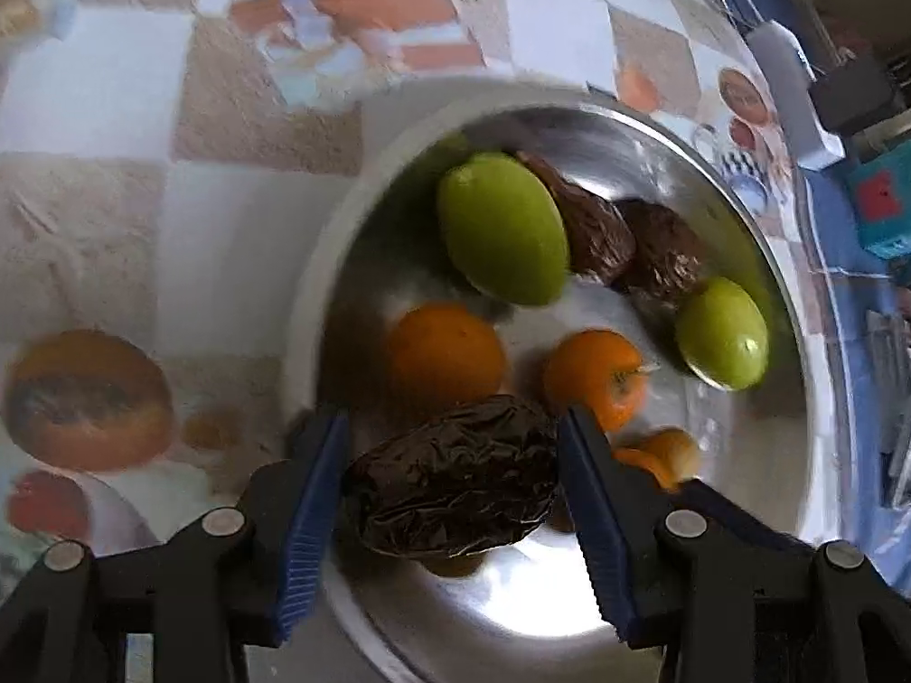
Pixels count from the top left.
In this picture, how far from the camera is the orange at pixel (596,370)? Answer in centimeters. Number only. 17
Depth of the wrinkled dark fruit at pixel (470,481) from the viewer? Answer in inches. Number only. 5
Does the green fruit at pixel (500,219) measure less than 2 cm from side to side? No.
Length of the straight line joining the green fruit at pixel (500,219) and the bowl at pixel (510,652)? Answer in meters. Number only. 0.14
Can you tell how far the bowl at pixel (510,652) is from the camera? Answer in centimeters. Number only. 15
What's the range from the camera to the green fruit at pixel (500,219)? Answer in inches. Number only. 7
